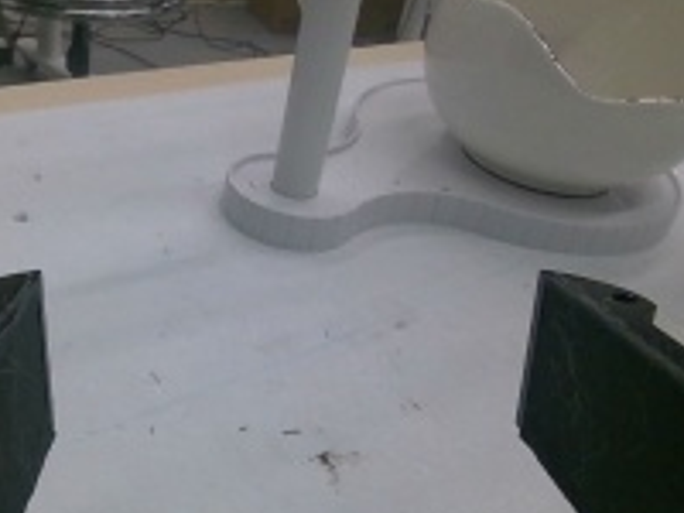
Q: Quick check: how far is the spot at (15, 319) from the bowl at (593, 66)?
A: About 37.3 cm
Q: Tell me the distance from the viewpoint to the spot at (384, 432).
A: About 22.8 cm
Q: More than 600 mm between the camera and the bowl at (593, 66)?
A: No
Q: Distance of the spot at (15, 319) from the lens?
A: About 8.5 cm
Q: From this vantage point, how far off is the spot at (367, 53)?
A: About 56.1 cm
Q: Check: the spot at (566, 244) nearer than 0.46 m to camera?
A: Yes
